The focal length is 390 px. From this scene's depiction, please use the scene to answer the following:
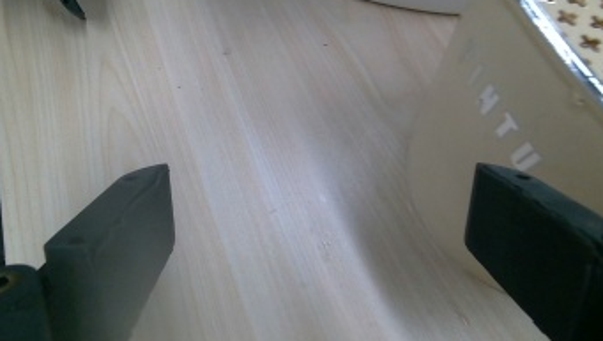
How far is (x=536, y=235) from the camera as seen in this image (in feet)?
0.258

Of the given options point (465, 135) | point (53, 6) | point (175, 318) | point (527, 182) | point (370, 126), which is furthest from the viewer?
point (53, 6)

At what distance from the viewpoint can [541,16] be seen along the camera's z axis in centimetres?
10.2

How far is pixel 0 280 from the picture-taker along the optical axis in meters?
0.061

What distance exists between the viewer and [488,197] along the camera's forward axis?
93mm

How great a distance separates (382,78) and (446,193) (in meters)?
0.100

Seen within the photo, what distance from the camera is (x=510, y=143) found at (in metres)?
0.128

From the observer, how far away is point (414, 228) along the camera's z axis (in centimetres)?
21.2

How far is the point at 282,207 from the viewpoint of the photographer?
0.213 metres

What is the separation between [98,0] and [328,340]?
27.5 centimetres

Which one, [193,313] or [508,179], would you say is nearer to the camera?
[508,179]

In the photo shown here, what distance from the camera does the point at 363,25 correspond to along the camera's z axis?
271mm

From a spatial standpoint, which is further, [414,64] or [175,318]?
[414,64]

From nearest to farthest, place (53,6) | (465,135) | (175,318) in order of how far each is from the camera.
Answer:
(465,135), (175,318), (53,6)

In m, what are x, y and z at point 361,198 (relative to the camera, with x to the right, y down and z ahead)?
(0.033, 0.016, 0.218)

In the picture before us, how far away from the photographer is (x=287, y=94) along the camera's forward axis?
0.801ft

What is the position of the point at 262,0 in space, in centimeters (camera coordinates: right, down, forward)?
(-2.9, -12.4, 27.7)

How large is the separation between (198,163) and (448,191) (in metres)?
0.135

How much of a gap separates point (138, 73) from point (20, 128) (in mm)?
78

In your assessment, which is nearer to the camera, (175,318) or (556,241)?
(556,241)

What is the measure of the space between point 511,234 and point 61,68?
0.273 meters

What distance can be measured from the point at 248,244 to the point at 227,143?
0.062 metres

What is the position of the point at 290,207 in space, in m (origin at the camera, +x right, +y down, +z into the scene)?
(-0.006, 0.020, 0.214)
